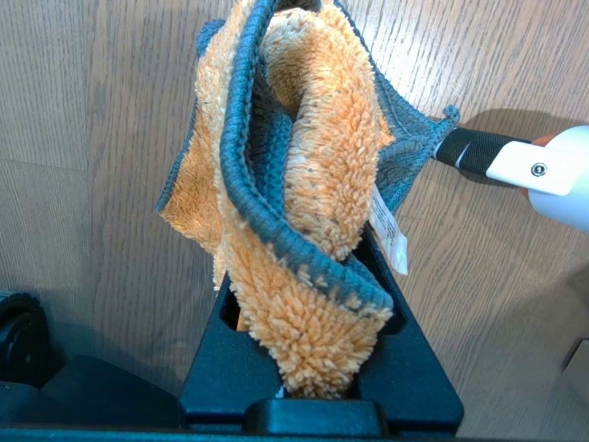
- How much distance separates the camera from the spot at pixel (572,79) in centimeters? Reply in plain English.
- The camera is 39.5 centimetres from the spot at pixel (572,79).
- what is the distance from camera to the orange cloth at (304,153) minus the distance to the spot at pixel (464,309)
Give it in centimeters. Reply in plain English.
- I'd say -39.9 centimetres.
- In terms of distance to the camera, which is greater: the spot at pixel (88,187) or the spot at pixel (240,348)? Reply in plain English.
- the spot at pixel (88,187)
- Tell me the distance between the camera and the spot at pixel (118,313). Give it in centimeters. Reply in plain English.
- Depth: 48.8 centimetres.
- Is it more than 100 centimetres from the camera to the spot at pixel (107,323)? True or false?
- false
